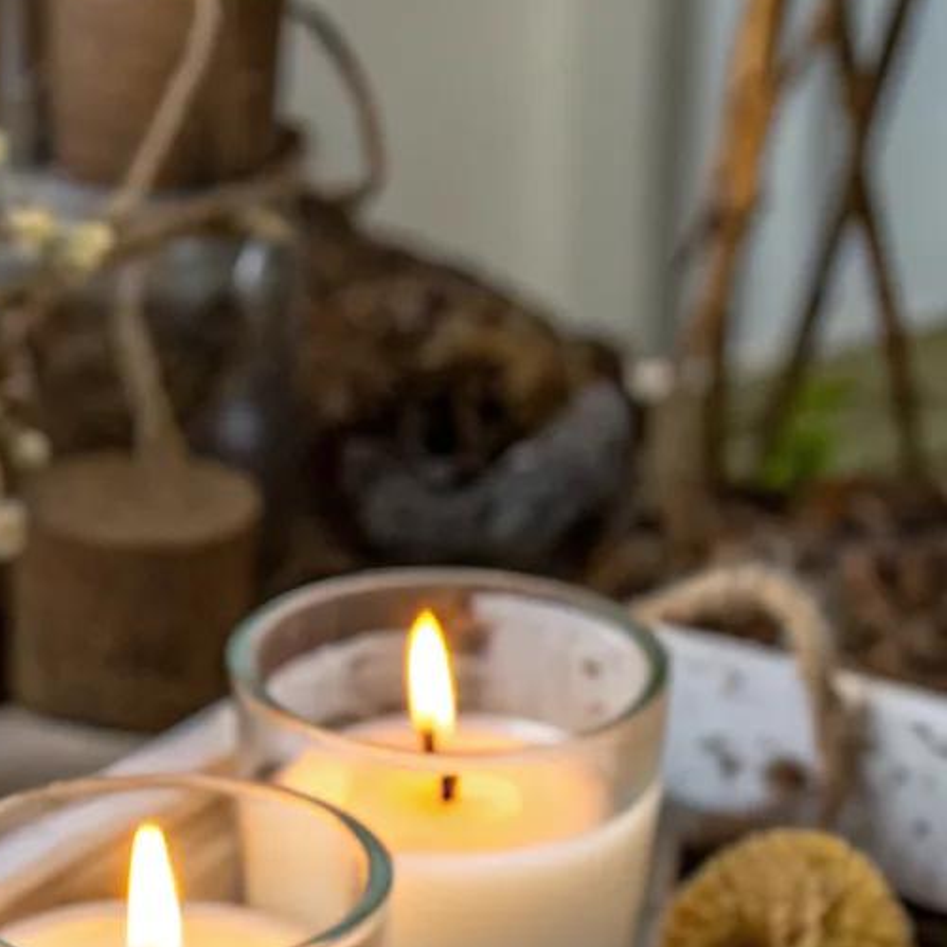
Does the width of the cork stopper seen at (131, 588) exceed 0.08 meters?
No.
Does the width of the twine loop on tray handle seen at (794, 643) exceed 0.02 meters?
Yes.
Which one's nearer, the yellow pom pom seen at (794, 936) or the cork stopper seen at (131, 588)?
yellow pom pom
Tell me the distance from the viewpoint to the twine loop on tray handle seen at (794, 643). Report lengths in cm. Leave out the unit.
92.0
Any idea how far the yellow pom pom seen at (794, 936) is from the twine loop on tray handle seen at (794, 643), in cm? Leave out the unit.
7.0
